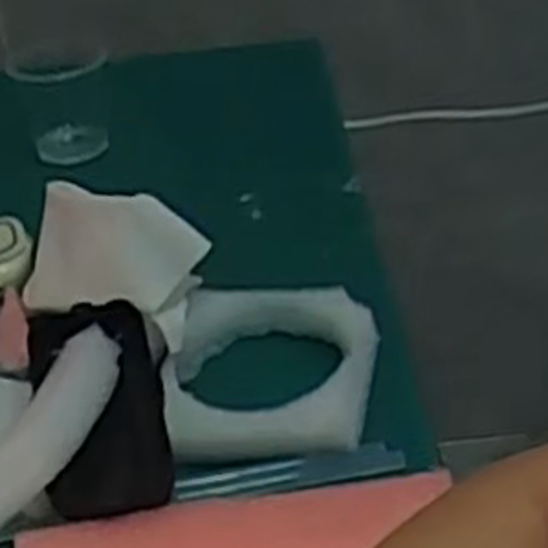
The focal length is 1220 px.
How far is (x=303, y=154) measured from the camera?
0.970m

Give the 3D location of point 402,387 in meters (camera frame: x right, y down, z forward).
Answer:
(0.147, 0.130, 1.389)

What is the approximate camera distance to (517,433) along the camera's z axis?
1.590m

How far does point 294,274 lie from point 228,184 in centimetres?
15.3

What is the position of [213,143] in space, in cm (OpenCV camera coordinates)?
(-4.5, -9.6, 91.5)

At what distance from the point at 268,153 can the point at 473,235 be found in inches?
21.86

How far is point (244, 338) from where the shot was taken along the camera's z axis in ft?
1.925

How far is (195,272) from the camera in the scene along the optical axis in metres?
0.577

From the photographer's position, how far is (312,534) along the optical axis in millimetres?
457

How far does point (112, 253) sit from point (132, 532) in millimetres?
148

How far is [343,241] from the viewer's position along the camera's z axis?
1.081 meters

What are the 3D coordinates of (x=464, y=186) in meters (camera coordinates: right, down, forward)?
(0.208, -0.095, 1.349)

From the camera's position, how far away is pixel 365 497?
18.57 inches

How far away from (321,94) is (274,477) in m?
0.461

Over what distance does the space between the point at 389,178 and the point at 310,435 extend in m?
0.777

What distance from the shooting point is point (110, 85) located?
2.742ft

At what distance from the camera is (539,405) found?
1423 millimetres
